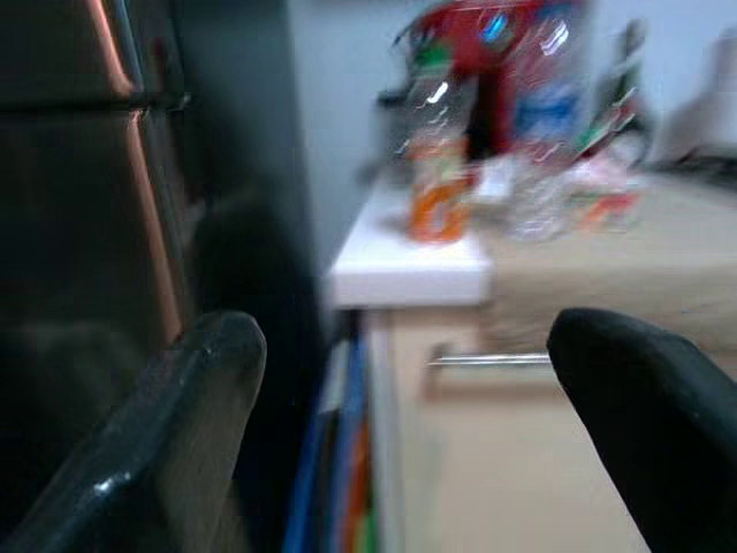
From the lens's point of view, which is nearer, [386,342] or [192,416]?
[192,416]

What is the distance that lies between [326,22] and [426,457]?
0.786m

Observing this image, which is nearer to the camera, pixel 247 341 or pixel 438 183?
pixel 247 341

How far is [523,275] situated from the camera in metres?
0.416

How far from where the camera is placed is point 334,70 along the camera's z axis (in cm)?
90.2

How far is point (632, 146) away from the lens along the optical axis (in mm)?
840

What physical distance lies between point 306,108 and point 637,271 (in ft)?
2.348

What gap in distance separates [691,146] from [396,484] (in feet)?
2.372

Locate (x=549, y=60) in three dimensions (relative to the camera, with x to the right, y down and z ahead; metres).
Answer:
(0.159, -0.198, 0.420)

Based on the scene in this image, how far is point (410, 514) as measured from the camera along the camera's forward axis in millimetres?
548

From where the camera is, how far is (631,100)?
807 millimetres

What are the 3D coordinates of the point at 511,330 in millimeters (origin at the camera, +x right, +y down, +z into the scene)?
(127, 47, 433)

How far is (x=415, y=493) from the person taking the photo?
0.535 meters

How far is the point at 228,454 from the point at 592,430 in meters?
0.067

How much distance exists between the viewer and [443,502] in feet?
1.764

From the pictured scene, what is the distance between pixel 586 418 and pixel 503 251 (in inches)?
14.86

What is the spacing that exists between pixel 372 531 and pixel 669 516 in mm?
565

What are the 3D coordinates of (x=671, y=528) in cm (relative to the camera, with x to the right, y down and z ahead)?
(4.2, 3.5, 6.6)

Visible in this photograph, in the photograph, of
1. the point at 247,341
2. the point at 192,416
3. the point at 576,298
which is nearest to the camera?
the point at 192,416

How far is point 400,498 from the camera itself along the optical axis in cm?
53.9

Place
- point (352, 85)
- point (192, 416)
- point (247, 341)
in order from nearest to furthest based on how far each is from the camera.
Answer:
point (192, 416) < point (247, 341) < point (352, 85)

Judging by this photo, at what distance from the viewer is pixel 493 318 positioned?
0.428 m

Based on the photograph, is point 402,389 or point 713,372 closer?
point 713,372
